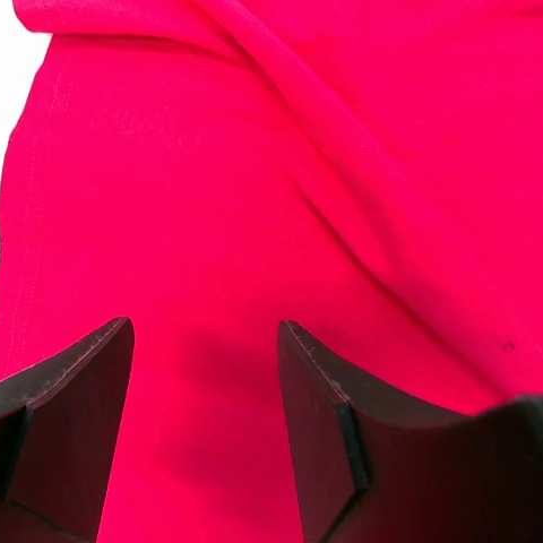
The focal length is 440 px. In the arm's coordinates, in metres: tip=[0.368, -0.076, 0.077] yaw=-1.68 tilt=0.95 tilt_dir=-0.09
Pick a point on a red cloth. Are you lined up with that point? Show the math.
Red cloth: at (268, 146)
Where the gripper would land if it went straight down: (212, 323)
Offset right in the image ≈ 0.026 m
Offset up in the image ≈ 0.082 m
Image right, in the arm's axes = (cos(yaw), sin(yaw)) = (cos(-1.68), sin(-1.68)) = (-0.109, -0.994)
Image up, in the arm's axes = (-sin(yaw), cos(yaw)) = (0.994, -0.109)
Move = offset right * image right + offset up * image up = 0.026 * (-0.109, -0.994) + 0.082 * (0.994, -0.109) = (0.079, -0.035) m
Goal = tip + move = (0.368, -0.076) + (0.079, -0.035) = (0.447, -0.111) m
Length of the move = sqrt(0.079^2 + (-0.035)^2) = 0.086 m
Lined up (within 0.02 m)? 0.086 >= 0.02, so no
